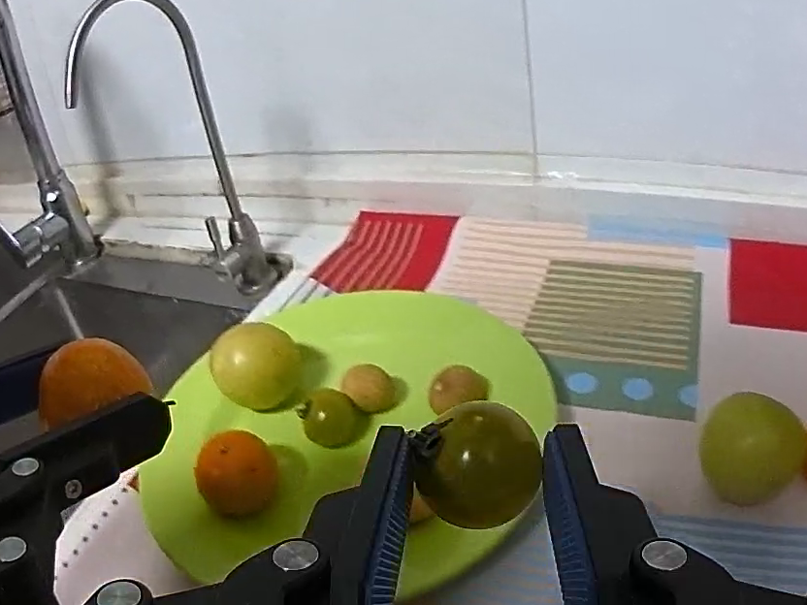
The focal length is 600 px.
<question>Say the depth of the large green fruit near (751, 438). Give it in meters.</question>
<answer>From the look of it, the large green fruit near (751, 438) is 0.226 meters from the camera.</answer>
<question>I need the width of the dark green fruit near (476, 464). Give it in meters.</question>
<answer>To fit around the dark green fruit near (476, 464), the fingers should spread 0.026 meters.</answer>
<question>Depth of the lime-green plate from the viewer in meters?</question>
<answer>The lime-green plate is at a depth of 0.360 meters.</answer>
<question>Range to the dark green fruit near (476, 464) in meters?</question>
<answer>The z-distance from the camera to the dark green fruit near (476, 464) is 0.112 meters.</answer>
